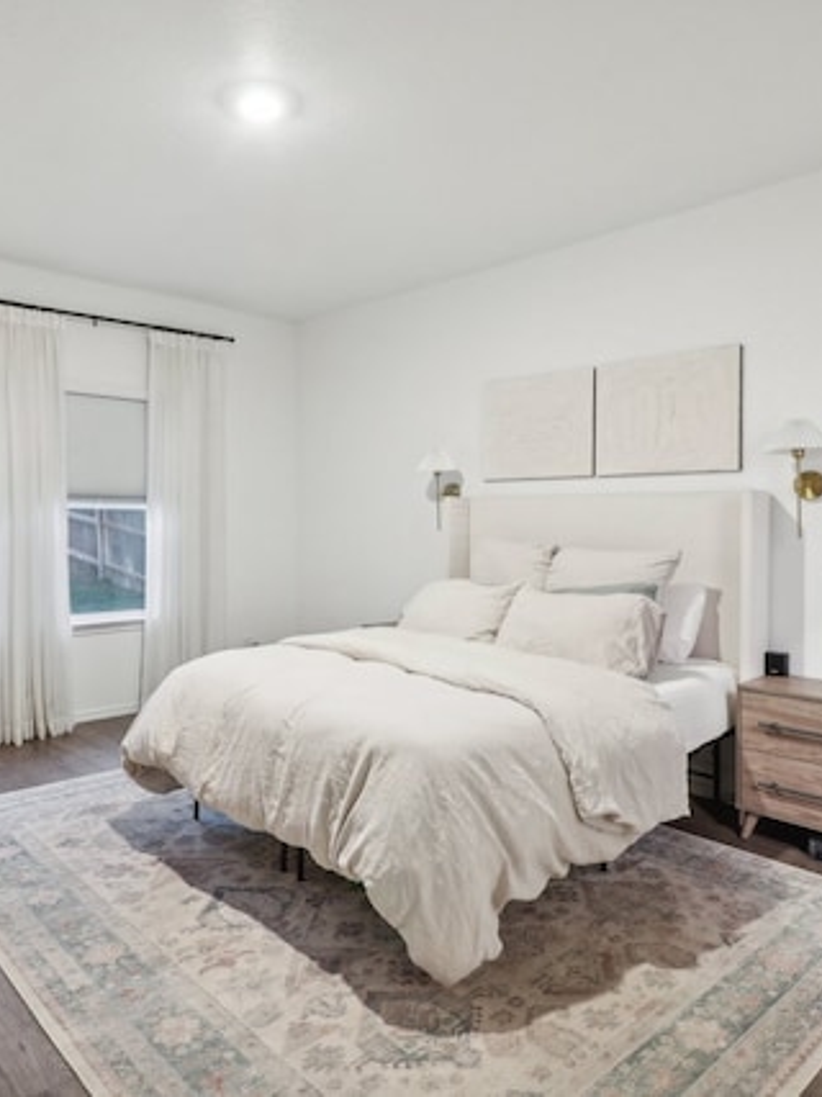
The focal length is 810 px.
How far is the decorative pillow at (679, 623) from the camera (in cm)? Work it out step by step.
Endpoints: (684, 583), (679, 663)
Physical span ≈ 35.5 cm
Span in the image = √((684 − 679)² + (663 − 583)²) = 80 px
Depth = focal length × physical span / span in the image = 810 × 35.5 / 80 = 359.4 cm
